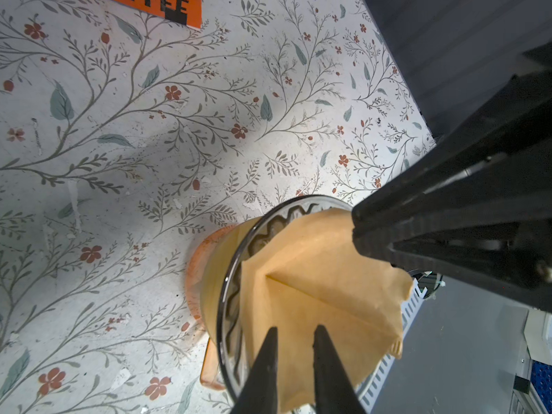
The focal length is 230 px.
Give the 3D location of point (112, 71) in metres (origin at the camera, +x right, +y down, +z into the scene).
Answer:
(-0.154, -0.120, 0.236)

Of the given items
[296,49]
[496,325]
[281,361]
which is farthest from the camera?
[496,325]

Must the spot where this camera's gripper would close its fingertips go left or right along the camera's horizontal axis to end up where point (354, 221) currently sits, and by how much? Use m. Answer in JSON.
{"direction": "right", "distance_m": 0.030}

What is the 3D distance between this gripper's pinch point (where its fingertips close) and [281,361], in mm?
38

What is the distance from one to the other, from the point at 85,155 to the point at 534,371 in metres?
1.072

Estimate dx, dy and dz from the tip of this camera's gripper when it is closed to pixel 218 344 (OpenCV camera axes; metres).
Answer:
(-0.030, 0.001, 0.002)

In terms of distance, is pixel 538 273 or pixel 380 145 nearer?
pixel 538 273

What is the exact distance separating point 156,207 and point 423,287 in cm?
43.1

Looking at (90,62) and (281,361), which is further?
(90,62)

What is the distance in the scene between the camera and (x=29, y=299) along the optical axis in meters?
0.191

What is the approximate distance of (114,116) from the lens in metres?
0.231

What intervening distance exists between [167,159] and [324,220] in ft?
0.603

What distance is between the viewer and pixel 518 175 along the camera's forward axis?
59 millimetres

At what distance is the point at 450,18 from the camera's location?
0.408m

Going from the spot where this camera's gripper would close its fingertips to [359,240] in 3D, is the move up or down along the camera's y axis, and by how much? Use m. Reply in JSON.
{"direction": "up", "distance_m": 0.037}

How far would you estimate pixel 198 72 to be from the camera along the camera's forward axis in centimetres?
27.1

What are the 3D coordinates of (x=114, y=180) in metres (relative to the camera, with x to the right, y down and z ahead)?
(-0.145, -0.023, 0.224)

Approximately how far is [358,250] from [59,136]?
0.256 metres

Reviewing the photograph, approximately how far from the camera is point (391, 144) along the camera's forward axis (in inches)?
16.07

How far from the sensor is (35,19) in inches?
8.52

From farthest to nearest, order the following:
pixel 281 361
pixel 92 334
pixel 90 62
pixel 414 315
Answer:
pixel 414 315 > pixel 90 62 > pixel 92 334 > pixel 281 361

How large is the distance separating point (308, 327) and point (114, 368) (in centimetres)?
17.7

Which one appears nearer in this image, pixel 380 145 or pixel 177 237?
pixel 177 237

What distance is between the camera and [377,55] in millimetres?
425

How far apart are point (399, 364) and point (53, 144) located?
0.484 metres

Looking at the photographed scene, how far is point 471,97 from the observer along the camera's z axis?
0.451 m

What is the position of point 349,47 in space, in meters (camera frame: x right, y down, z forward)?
(0.129, -0.259, 0.393)
